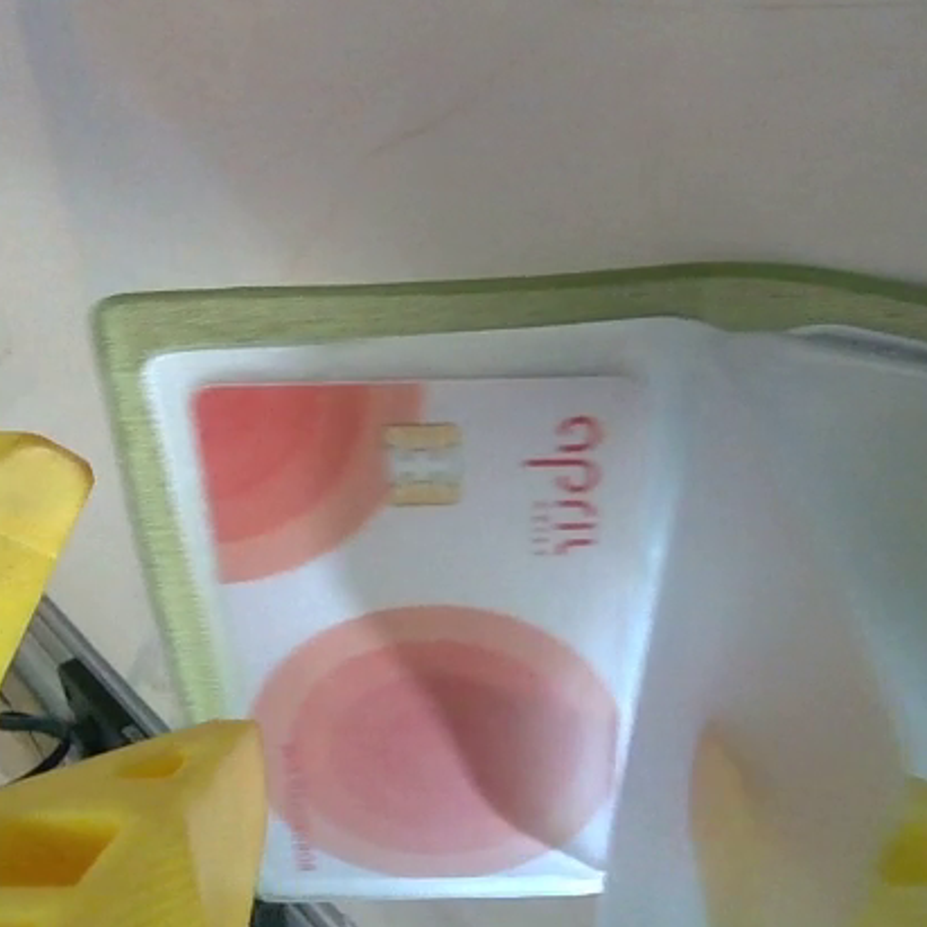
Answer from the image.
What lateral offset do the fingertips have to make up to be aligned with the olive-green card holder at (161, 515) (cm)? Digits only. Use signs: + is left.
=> 4.0
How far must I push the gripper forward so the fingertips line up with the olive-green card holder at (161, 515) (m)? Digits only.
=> 0.027
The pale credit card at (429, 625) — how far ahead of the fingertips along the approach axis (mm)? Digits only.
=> 27
